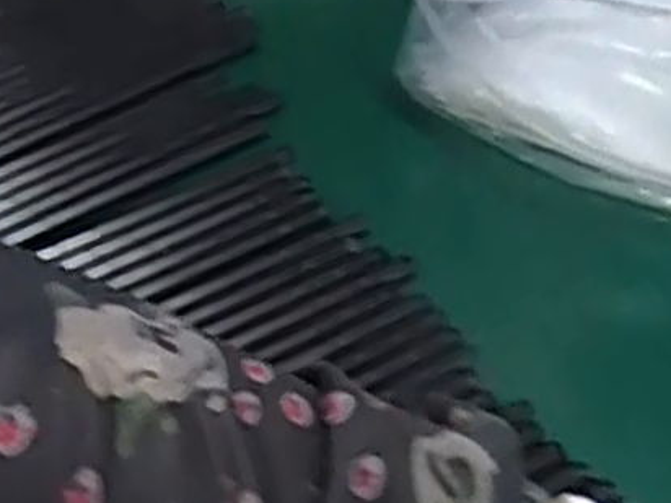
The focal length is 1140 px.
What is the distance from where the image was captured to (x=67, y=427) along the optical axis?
20.1cm

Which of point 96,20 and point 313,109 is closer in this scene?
point 313,109

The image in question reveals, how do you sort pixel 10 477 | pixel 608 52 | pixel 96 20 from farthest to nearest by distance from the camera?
pixel 96 20, pixel 608 52, pixel 10 477

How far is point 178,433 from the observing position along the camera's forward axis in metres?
0.210

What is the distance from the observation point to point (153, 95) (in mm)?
428

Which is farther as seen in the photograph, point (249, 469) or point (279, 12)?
point (279, 12)

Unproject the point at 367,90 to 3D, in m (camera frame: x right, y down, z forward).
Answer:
(0.012, -0.060, 0.422)

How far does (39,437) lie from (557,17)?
0.849 ft

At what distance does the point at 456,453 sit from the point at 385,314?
0.135 meters

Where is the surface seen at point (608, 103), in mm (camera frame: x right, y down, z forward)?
(91, -50, 380)

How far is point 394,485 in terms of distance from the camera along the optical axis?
0.217 m

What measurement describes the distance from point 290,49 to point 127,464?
0.271 meters

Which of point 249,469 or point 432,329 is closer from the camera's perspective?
point 249,469

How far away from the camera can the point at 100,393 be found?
0.206 metres

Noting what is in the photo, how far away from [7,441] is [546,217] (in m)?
0.243

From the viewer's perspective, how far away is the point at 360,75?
0.428 metres

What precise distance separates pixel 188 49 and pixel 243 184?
80mm

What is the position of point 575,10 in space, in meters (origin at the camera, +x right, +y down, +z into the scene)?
(0.083, -0.084, 0.392)

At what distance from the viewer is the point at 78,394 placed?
0.204 m

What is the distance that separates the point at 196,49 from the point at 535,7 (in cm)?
13.7

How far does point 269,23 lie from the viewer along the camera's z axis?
0.461 metres

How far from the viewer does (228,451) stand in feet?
0.698

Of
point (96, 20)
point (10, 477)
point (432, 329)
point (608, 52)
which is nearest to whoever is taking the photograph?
point (10, 477)
